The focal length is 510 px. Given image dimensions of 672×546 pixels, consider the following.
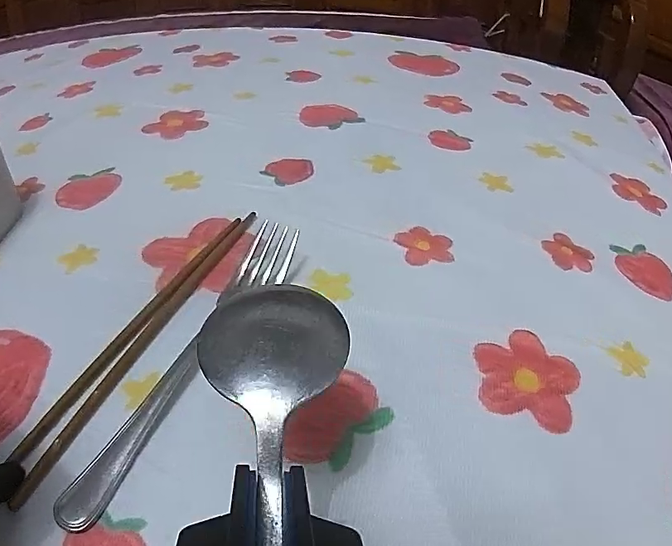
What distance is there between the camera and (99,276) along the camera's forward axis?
263mm

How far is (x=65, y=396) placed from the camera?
0.202 m

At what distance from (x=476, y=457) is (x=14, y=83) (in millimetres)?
669

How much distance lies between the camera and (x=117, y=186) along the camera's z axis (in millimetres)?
332

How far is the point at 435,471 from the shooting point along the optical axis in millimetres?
189

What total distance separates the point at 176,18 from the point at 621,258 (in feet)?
3.873

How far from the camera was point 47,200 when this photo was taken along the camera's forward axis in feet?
1.059

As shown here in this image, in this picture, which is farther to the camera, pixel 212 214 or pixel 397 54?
pixel 397 54

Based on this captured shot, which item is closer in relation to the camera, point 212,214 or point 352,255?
point 352,255

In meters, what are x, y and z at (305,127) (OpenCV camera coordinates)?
(-0.022, -0.117, 0.398)

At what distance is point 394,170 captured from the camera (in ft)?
1.156

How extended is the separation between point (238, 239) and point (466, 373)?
0.146 metres

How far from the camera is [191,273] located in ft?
0.869

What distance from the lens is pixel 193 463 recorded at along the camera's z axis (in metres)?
0.185

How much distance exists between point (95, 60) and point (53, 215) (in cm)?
37.0

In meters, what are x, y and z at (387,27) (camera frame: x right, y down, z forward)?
(0.124, -0.537, 1.022)

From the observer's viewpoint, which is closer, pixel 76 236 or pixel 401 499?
pixel 401 499
